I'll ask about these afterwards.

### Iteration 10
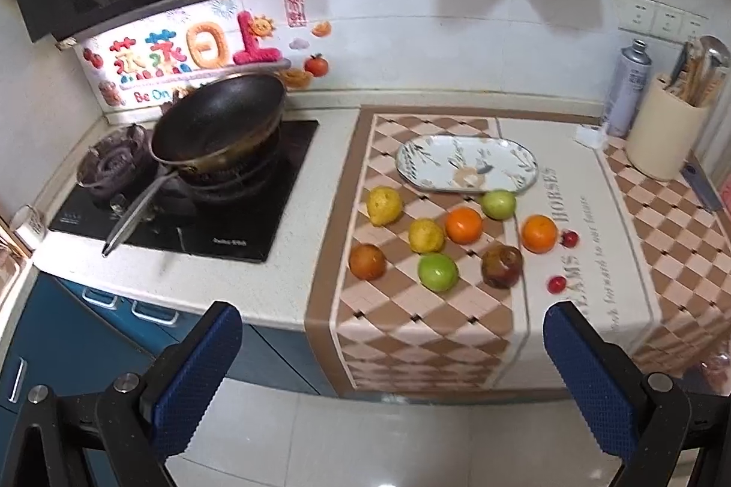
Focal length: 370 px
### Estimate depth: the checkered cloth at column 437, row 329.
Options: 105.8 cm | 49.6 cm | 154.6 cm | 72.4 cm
49.6 cm


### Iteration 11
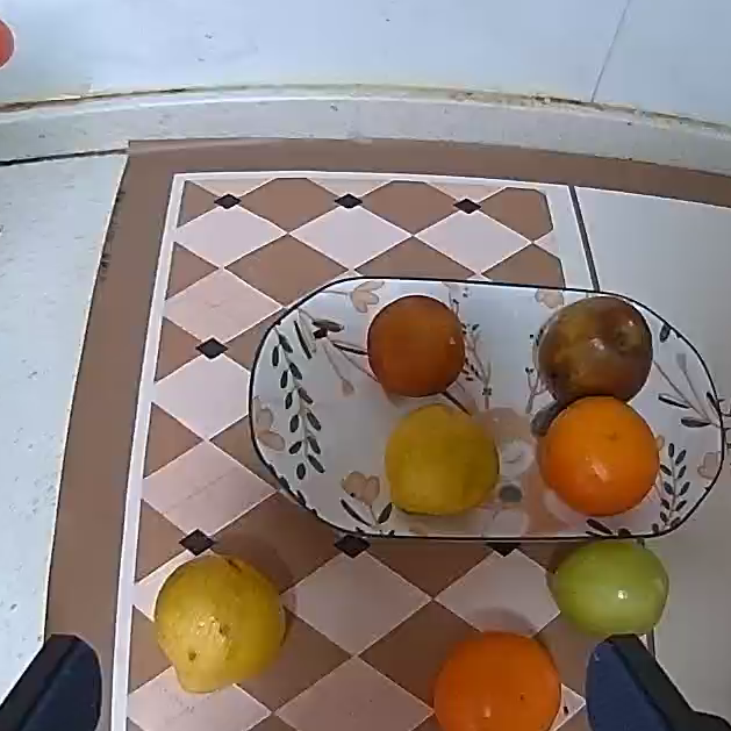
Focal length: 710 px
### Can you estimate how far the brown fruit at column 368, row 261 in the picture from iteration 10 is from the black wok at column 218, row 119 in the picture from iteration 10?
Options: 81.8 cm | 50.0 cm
50.0 cm


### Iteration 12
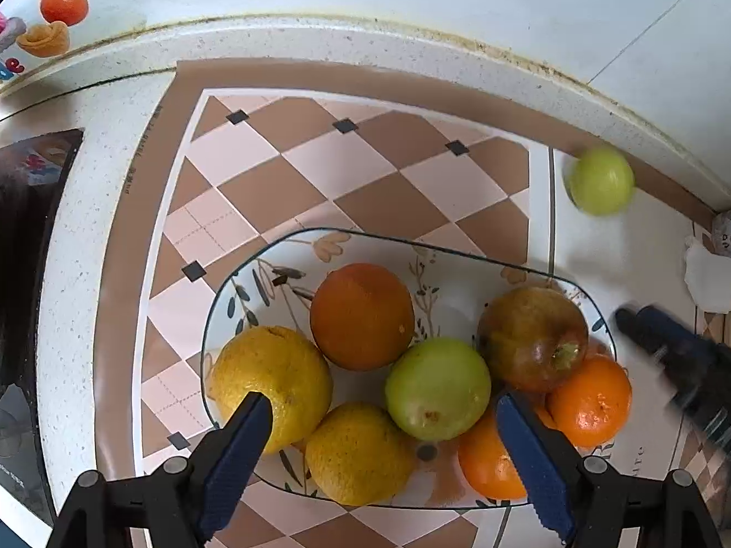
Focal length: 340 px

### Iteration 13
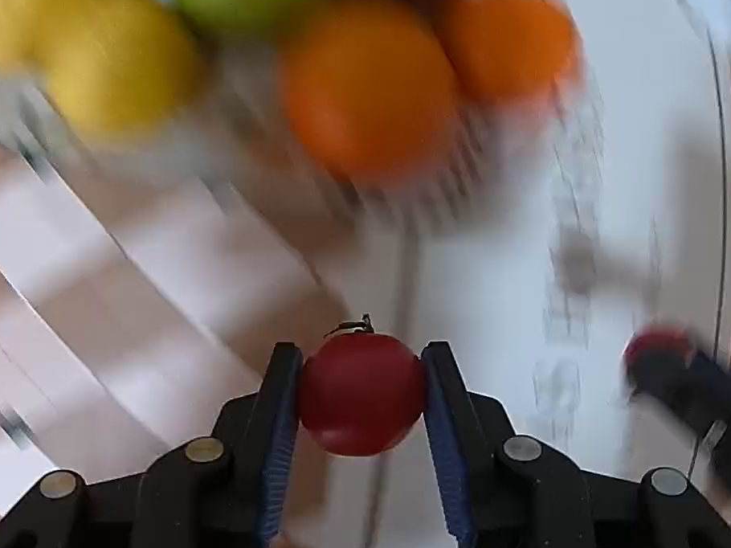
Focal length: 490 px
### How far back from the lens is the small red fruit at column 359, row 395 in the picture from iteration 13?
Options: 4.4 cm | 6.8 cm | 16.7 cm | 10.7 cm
10.7 cm

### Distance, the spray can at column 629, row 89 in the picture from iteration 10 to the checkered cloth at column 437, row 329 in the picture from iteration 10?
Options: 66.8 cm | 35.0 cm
66.8 cm

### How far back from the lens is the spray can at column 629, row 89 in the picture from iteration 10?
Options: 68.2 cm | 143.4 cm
68.2 cm

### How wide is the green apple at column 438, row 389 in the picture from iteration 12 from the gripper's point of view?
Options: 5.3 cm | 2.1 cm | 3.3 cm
5.3 cm

